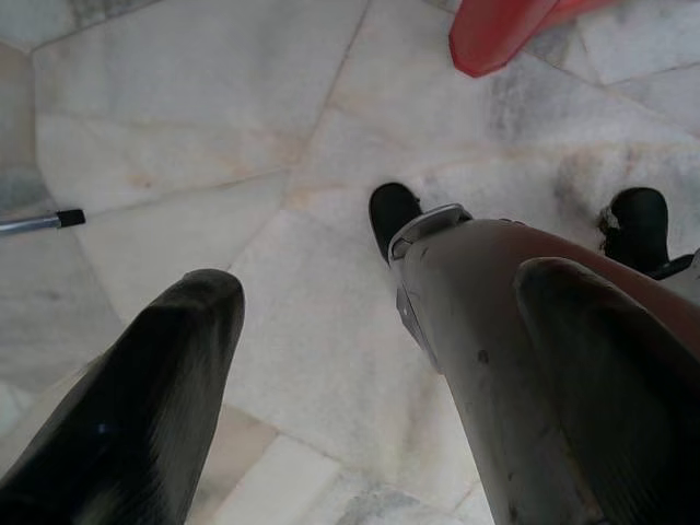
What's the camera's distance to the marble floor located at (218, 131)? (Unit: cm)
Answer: 60.3cm
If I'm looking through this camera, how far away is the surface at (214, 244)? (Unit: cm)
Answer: 63.0cm
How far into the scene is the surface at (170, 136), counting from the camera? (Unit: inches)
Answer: 23.9in
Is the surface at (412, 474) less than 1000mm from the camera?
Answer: yes
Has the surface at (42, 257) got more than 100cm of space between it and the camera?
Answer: no
